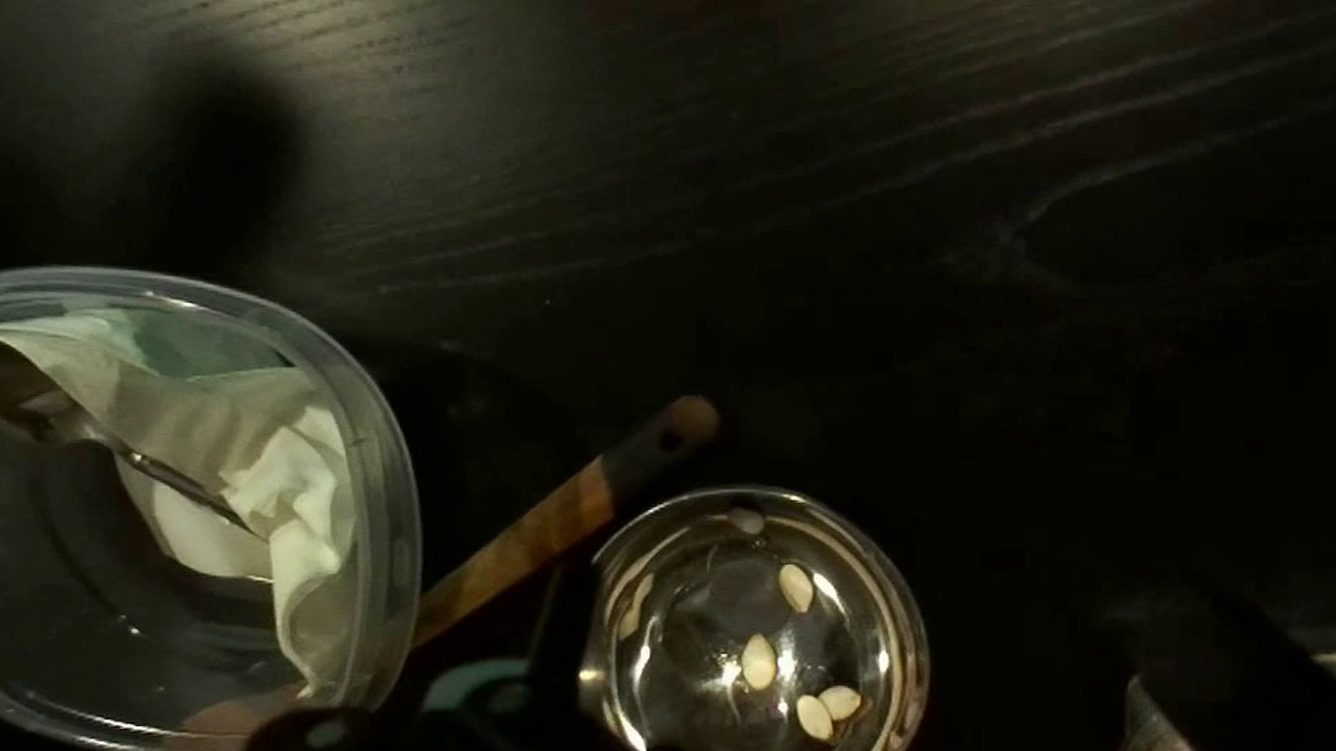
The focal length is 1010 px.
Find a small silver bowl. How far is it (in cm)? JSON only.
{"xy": [757, 635], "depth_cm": 36.1}
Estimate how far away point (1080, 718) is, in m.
0.39
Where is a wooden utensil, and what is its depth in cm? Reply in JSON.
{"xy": [580, 509], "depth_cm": 37.7}
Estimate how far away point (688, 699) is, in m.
0.36
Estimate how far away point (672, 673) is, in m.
0.35
